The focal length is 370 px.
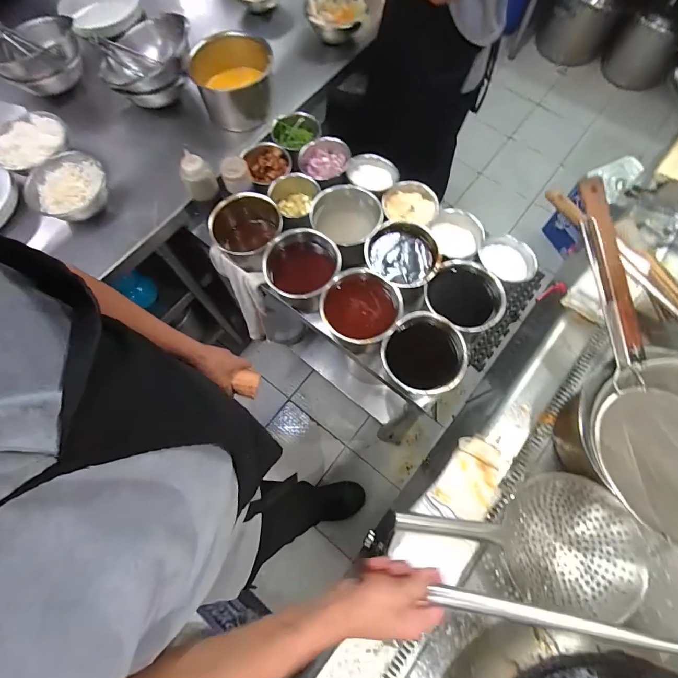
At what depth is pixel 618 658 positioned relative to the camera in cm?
56.2

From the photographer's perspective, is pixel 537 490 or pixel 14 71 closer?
pixel 537 490

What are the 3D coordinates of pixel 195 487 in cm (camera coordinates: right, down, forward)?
(-13.0, 13.4, 33.5)

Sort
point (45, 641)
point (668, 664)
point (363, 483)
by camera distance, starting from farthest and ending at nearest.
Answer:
point (363, 483) > point (668, 664) > point (45, 641)

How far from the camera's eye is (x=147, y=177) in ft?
3.045

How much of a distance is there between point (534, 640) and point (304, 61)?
138.3 cm

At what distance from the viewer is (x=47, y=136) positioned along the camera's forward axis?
2.712 ft

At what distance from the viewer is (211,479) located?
0.356m

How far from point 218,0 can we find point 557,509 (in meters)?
1.657

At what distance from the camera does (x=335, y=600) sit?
426 mm

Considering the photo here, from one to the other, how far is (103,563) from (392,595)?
327 mm

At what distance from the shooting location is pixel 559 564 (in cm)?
68.1

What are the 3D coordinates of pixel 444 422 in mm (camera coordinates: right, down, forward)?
(435, 344, 1533)

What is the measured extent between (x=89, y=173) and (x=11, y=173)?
17.0cm

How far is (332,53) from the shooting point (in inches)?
41.52

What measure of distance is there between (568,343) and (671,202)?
0.496 m

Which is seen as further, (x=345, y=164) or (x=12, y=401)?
(x=345, y=164)

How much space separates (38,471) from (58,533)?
0.040 m

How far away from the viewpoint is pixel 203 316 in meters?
1.253

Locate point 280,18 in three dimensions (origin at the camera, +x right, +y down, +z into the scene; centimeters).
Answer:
(-17.3, -95.6, 110.5)

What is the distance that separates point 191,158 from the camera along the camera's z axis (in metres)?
0.742

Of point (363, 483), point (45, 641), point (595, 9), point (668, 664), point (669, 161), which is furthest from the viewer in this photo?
point (595, 9)
